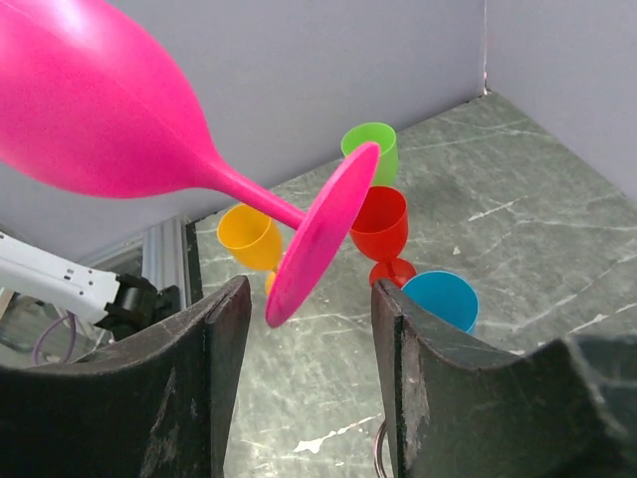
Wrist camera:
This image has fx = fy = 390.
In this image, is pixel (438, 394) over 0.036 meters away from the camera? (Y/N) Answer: Y
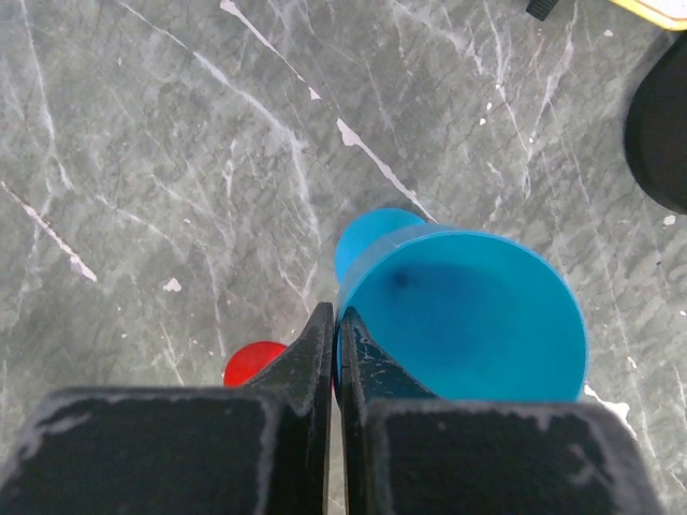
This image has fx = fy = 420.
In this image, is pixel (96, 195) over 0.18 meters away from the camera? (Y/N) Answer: Y
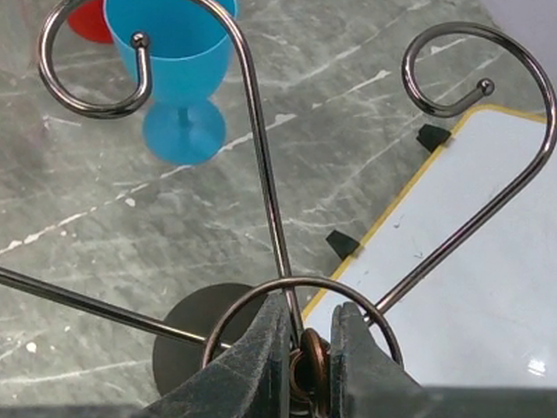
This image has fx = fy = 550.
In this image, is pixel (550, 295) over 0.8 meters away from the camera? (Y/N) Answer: N
